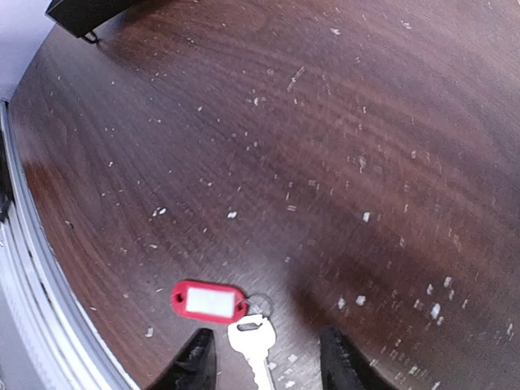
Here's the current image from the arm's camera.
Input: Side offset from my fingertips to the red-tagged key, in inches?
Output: 1.5 inches to the left
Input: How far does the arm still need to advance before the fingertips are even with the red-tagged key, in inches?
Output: approx. 2.0 inches
